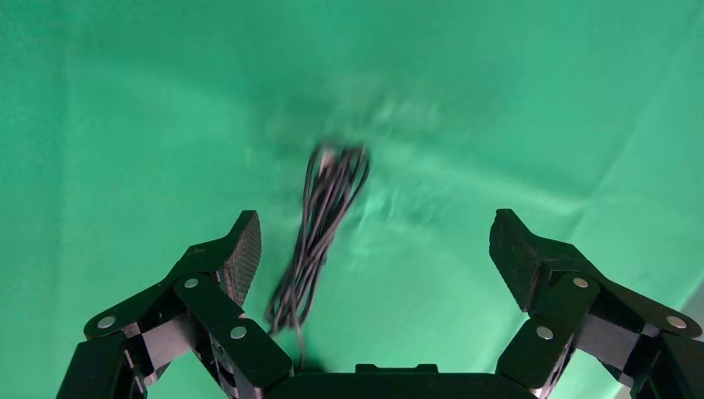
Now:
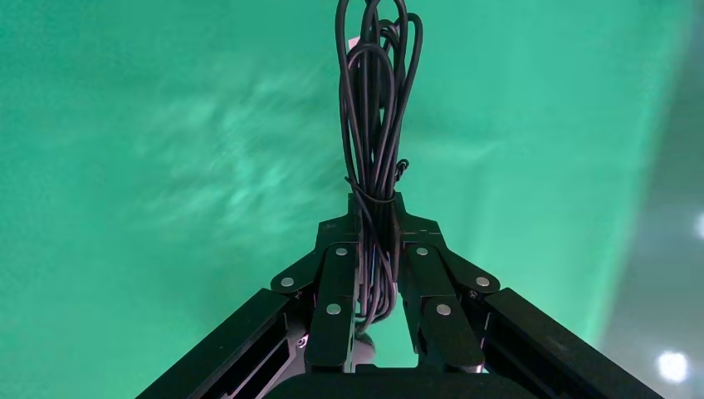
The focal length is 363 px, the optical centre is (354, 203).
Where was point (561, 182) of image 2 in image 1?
[650, 230]
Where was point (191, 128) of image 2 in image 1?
[299, 138]
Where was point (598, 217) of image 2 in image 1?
[675, 267]
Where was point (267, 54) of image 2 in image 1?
[392, 69]
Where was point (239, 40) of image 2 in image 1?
[365, 50]
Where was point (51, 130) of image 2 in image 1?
[157, 125]
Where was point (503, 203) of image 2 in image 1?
[587, 244]
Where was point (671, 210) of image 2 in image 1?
out of view
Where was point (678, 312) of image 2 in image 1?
out of view
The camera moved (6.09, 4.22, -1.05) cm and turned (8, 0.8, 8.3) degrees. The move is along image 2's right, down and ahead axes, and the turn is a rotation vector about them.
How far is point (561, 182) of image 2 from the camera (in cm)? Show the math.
Match in image 1: (650, 230)
Lens distortion: small
Without the rotation = (650, 230) rotated by (-8, -0.8, -8.3) degrees = (650, 238)
Disparity in x = 650 − 561 = 89 px
Pixels from centre = 650 − 354 = 296 px
Depth = (focal length × move right − pixels from centre × move ahead) / disparity = (363 × 6.09 − 296 × (-1.05)) / 89 = (2210.67 − (-310.8)) / 89 = 2521.47 / 89 = 28.3 cm
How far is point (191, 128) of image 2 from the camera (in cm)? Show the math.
Match in image 1: (299, 138)
Lens distortion: small
Without the rotation = (299, 138) rotated by (-8, -0.8, -8.3) degrees = (290, 198)
Disparity in x = 290 − 191 = 99 px
Pixels from centre = 290 − 354 = -64 px
Depth = (focal length × move right − pixels from centre × move ahead) / disparity = (363 × 6.09 − (-64) × (-1.05)) / 99 = (2210.67 − 67.2) / 99 = 2143.47 / 99 = 21.7 cm
